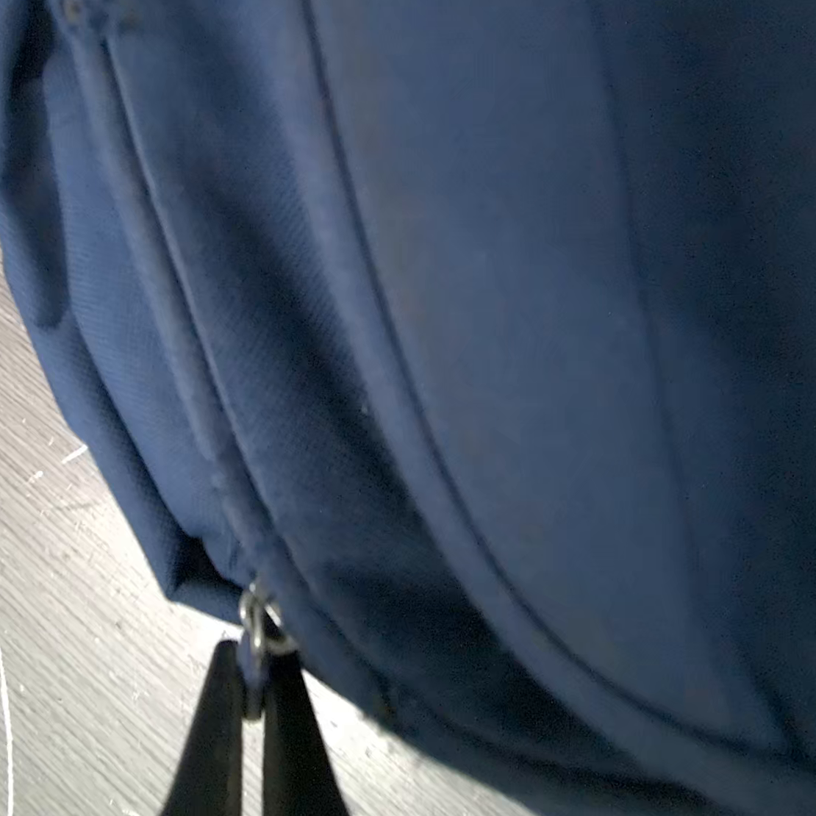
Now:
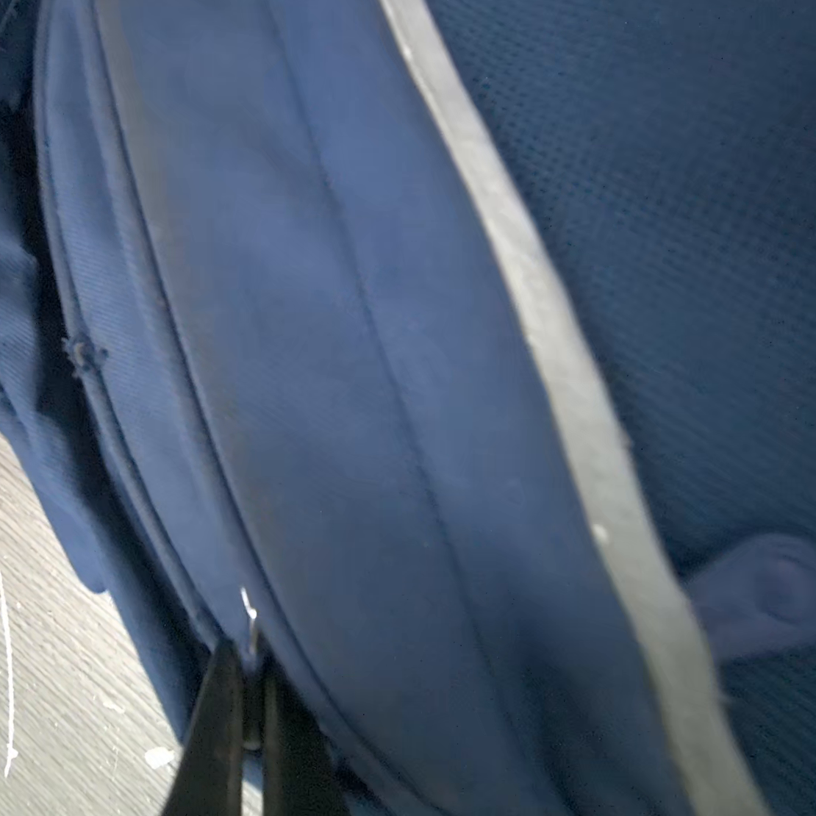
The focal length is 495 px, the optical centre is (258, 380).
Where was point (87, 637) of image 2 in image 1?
[104, 734]
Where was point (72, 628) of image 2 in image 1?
[87, 721]
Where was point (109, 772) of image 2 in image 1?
out of view
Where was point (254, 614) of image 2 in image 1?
moved
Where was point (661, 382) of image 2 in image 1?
out of view
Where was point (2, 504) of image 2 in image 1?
[4, 570]
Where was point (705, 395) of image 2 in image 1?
out of view
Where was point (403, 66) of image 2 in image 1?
out of view
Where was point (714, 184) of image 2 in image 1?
out of view
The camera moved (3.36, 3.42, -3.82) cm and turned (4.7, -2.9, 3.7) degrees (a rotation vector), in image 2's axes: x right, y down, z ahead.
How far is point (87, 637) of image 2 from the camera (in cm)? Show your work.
Same point in image 1: (104, 734)
Lens distortion: small, but non-square pixels can throw off triangulation
Estimated depth ≈ 20.3 cm
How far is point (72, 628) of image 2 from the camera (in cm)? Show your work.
Same point in image 1: (87, 721)
Lens distortion: small, but non-square pixels can throw off triangulation
Estimated depth ≈ 20.5 cm
